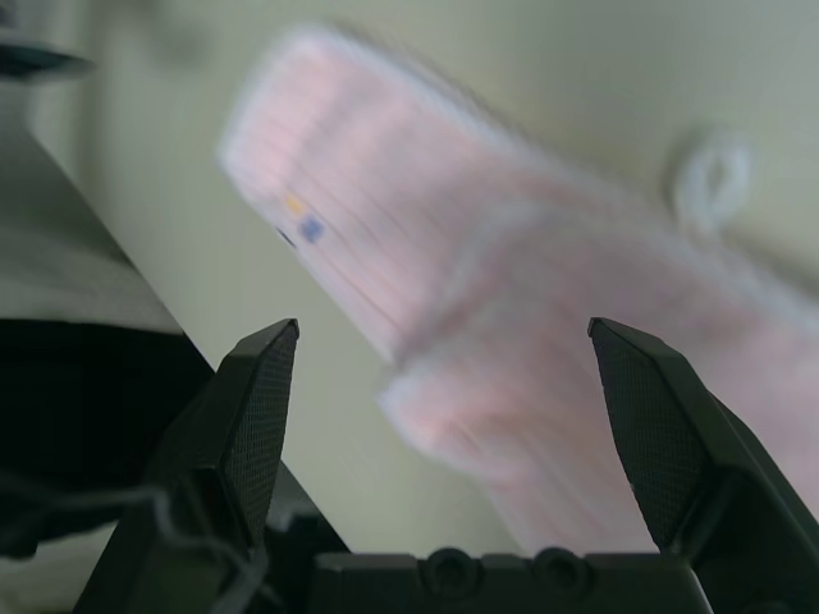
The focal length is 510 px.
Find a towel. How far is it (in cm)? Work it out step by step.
Pixel: (512, 321)
Endpoints: (438, 460), (602, 182)
Size in pixels = √((602 − 438)² + (460 − 182)²) = 323 px
Physical size ≈ 14.5 cm
Depth = focal length × physical size / size in pixels = 510 × 14.5 / 323 = 22.9 cm
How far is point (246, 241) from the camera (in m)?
0.34
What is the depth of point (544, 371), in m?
0.21
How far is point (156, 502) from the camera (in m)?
0.07
